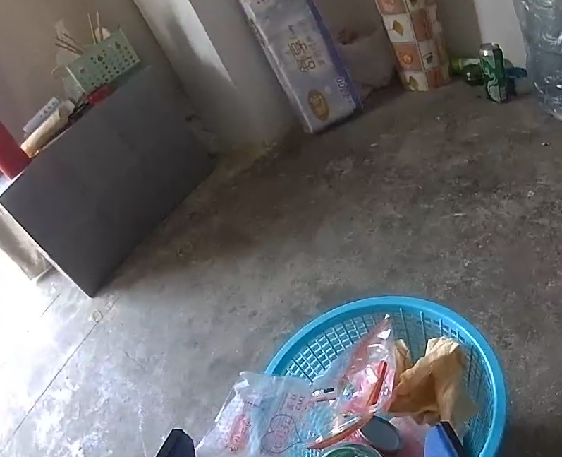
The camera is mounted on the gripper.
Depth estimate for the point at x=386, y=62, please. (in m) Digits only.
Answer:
1.309
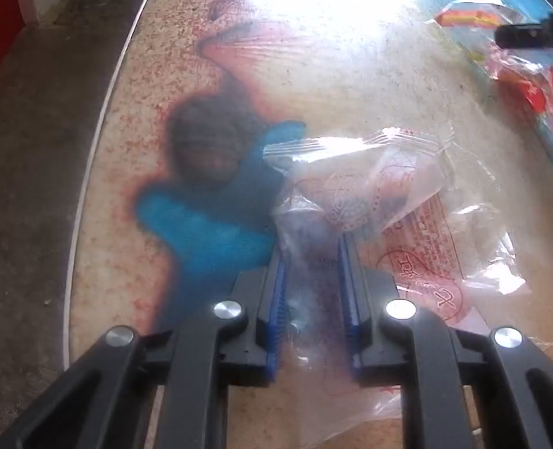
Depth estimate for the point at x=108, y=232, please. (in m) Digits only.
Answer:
0.127
